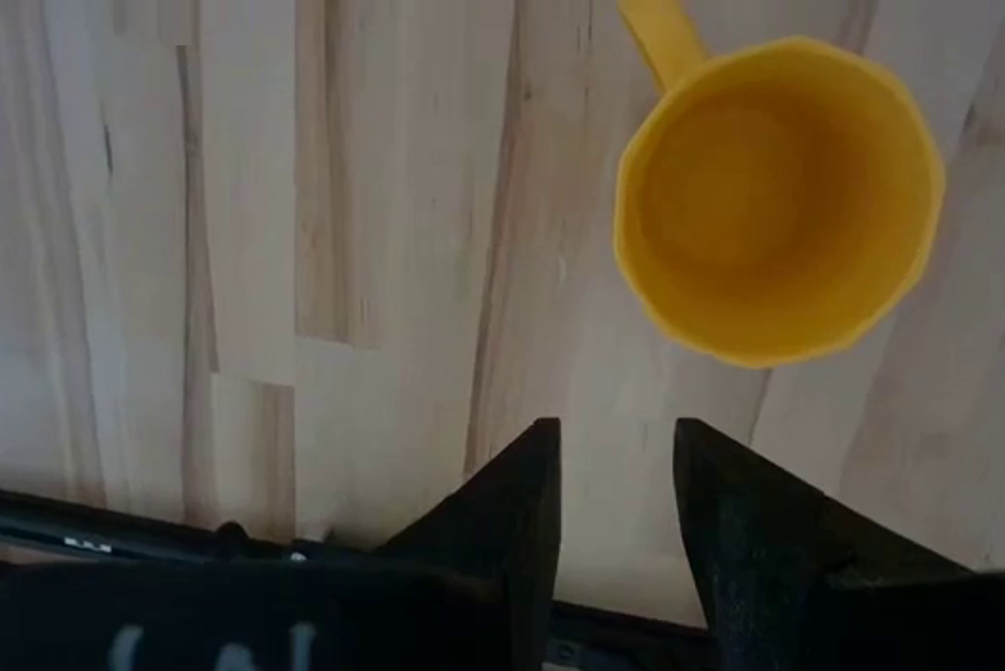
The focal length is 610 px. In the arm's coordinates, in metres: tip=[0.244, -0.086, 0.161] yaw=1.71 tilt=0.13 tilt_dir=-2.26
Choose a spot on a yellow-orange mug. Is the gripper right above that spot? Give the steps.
Yellow-orange mug: at (783, 172)
Spot straight below the gripper: (628, 291)
Error right in the image ≈ 0.063 m
Error up in the image ≈ 0.051 m
Image right, in the arm's axes = (cos(yaw), sin(yaw)) = (cos(1.71), sin(1.71)) = (-0.139, 0.990)
Image up, in the arm's axes = (-sin(yaw), cos(yaw)) = (-0.990, -0.139)
Move = error right × image right + error up × image up = 0.063 × (-0.139, 0.990) + 0.051 × (-0.990, -0.139) = (-0.059, 0.055) m
Target = tip + move = (0.244, -0.086) + (-0.059, 0.055) = (0.185, -0.031) m
Length of the move = √((-0.059)² + 0.055²) = 0.081 m
Lined up (within 0.02 m)? 0.081 ≥ 0.02, so no
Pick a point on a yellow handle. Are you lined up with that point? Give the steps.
Yellow handle: at (662, 50)
Spot straight below the gripper: (628, 291)
Error right in the image ≈ 0.009 m
Error up in the image ≈ 0.084 m
Image right, in the arm's axes = (cos(yaw), sin(yaw)) = (cos(1.71), sin(1.71)) = (-0.139, 0.990)
Image up, in the arm's axes = (-sin(yaw), cos(yaw)) = (-0.990, -0.139)
Move = error right × image right + error up × image up = 0.009 × (-0.139, 0.990) + 0.084 × (-0.990, -0.139) = (-0.084, -0.003) m
Target = tip + move = (0.244, -0.086) + (-0.084, -0.003) = (0.160, -0.089) m
Length of the move = √((-0.084)² + (-0.003)²) = 0.084 m
Lined up (within 0.02 m)? 0.084 ≥ 0.02, so no
